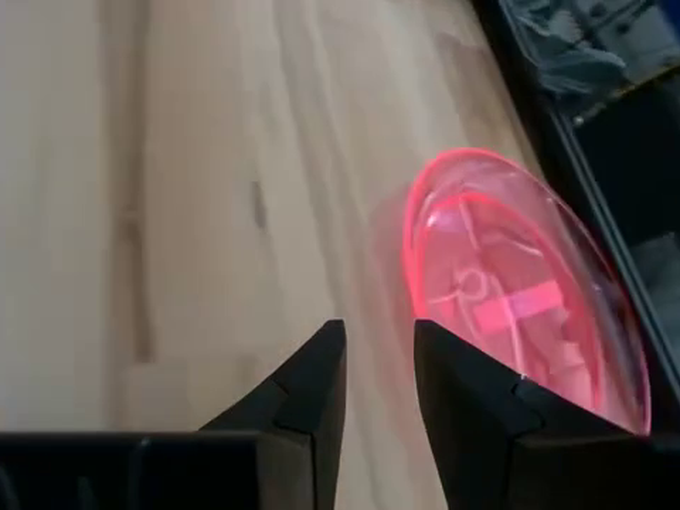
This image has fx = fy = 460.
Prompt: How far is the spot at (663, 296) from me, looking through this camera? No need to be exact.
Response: 2293 mm

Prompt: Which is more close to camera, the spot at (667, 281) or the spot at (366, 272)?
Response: the spot at (366, 272)

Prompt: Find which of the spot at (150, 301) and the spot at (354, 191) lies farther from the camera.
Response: the spot at (354, 191)

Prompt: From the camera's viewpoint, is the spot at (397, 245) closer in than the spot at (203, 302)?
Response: no

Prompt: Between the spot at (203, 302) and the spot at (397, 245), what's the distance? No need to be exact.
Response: 86 mm

